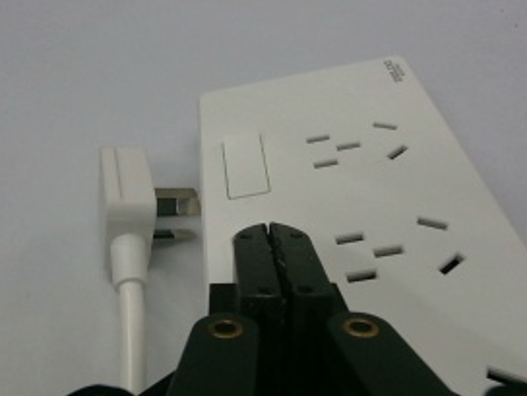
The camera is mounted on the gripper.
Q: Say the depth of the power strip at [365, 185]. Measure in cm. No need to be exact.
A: 13 centimetres
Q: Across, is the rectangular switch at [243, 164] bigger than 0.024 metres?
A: no
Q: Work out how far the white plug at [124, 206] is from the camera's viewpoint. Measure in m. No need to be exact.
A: 0.13 metres
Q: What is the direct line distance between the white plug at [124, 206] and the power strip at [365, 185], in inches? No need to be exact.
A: 3 inches
